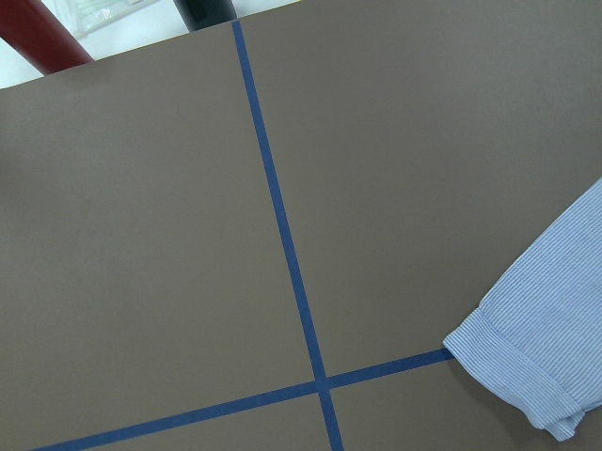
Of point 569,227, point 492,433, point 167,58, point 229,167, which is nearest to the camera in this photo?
point 492,433

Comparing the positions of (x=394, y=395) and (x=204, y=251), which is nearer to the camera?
(x=394, y=395)

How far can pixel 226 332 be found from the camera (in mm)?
403

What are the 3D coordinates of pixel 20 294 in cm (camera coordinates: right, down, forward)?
(-28.2, 6.7, 43.7)

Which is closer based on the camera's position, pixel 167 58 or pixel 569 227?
pixel 569 227

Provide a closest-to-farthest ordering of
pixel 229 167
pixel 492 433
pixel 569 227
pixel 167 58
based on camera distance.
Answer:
pixel 492 433
pixel 569 227
pixel 229 167
pixel 167 58

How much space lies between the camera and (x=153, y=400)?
394mm

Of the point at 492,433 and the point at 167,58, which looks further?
the point at 167,58

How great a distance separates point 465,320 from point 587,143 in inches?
8.17

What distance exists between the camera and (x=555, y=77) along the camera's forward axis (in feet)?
1.410

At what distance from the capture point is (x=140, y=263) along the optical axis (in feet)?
1.412

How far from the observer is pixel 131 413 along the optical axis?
1.291 ft

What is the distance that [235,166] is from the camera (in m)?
0.446

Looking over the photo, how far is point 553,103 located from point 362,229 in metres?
0.223

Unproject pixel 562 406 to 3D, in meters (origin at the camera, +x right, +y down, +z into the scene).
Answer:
(0.204, 0.140, 0.340)

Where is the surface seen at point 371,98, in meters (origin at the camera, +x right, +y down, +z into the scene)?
(0.071, -0.133, 0.448)

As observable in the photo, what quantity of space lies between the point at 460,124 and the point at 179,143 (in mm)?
286

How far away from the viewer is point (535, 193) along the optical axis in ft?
1.321

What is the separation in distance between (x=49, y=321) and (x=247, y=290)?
0.199 m

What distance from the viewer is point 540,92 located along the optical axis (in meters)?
0.428

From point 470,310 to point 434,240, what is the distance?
0.228 feet

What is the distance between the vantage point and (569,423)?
0.345 meters

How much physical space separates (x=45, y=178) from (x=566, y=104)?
537 mm
